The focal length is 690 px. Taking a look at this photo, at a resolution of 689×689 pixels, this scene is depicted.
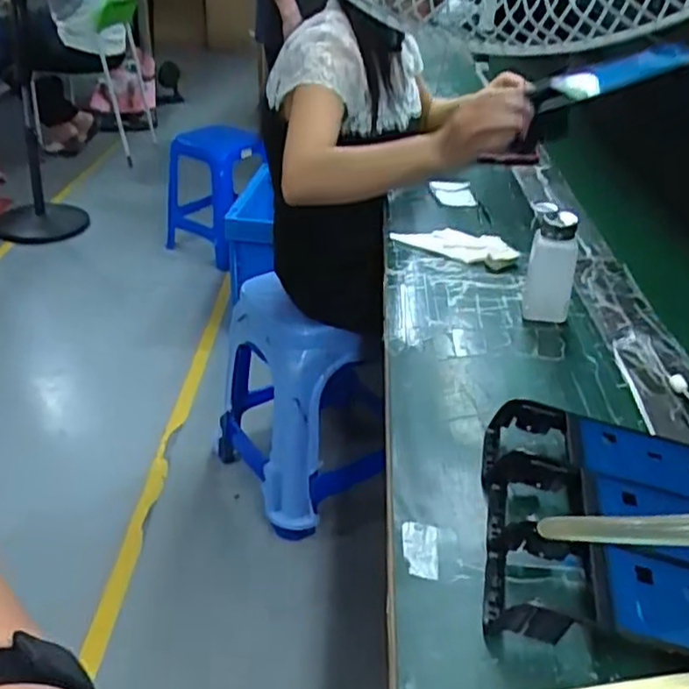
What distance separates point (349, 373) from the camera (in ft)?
4.72

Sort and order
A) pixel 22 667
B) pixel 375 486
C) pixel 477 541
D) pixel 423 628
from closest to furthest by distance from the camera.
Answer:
1. pixel 22 667
2. pixel 423 628
3. pixel 477 541
4. pixel 375 486

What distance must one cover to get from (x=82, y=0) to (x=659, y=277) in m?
2.21

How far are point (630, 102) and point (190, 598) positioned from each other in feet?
4.89

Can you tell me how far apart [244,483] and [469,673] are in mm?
1220

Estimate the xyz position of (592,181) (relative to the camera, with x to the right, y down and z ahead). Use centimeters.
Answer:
(32.4, -21.3, 90.0)

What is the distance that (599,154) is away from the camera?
0.85m

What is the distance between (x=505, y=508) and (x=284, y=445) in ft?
3.02

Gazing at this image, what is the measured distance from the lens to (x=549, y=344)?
84.9cm

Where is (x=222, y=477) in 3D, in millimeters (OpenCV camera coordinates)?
(-300, 325, 1687)

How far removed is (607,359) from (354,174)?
382 mm

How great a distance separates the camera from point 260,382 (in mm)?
1719

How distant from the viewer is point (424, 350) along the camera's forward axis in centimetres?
83.7

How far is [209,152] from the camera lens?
220.1cm

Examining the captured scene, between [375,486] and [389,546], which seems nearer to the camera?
[389,546]

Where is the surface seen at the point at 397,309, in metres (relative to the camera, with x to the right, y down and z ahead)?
(0.070, -0.045, 0.902)

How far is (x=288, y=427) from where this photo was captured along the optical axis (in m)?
1.44

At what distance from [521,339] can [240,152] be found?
180.7 centimetres

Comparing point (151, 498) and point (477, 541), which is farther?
point (151, 498)

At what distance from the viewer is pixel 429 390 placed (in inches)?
29.52

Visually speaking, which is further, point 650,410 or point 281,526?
point 281,526

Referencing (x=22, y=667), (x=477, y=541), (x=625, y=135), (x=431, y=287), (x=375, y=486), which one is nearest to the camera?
(x=22, y=667)

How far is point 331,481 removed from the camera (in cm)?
149.5
